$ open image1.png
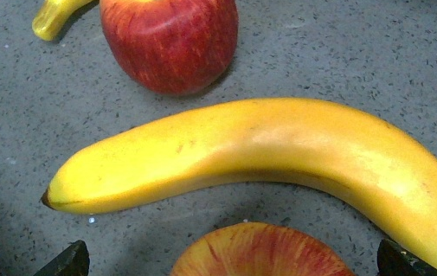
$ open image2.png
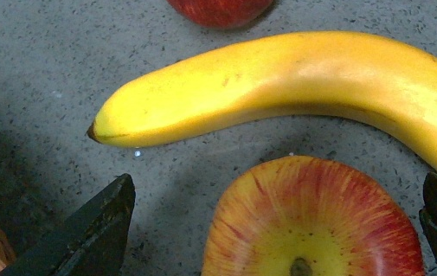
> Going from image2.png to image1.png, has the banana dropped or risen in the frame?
dropped
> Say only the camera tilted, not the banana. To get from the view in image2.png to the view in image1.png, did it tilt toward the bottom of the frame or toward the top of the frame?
toward the top of the frame
